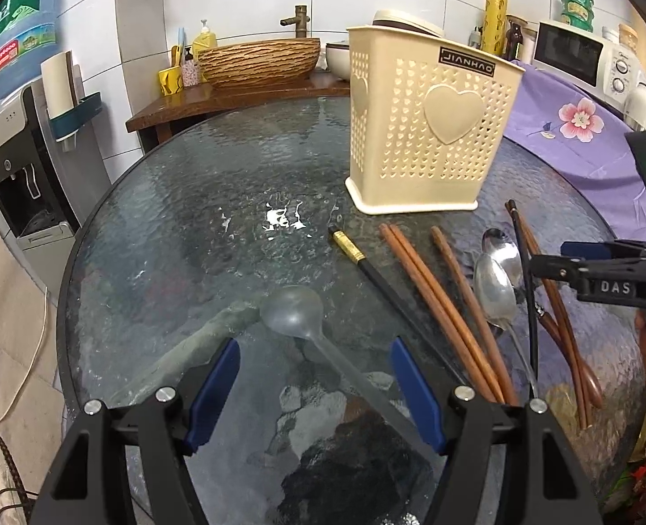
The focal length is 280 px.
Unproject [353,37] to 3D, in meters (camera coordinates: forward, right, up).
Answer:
(0.156, 0.025, 0.171)

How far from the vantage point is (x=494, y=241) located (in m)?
0.189

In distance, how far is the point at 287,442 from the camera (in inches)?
4.53

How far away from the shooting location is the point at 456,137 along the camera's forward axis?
187 mm

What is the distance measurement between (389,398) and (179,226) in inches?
8.70

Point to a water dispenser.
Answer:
(27, 167)

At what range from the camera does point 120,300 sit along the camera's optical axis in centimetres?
16.8

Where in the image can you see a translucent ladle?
(293, 312)

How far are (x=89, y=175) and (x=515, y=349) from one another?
103.2cm

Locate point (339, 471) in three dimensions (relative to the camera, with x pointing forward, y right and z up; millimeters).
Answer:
(105, 9, -102)

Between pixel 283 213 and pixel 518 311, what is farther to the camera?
pixel 283 213

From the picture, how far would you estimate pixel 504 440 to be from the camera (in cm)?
5.5

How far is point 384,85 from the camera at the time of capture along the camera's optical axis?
0.153m

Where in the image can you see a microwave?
(585, 55)

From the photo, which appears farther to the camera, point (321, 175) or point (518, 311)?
point (321, 175)

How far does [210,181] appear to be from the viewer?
11.08 inches

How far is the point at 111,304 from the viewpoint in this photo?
16.5 centimetres

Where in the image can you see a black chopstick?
(389,292)

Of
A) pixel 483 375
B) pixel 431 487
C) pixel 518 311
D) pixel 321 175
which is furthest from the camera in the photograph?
pixel 321 175

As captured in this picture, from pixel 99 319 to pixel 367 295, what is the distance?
0.203m

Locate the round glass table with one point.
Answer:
[192, 216]

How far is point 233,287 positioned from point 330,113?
0.414 meters

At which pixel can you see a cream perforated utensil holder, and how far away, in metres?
[429,131], 0.183 metres
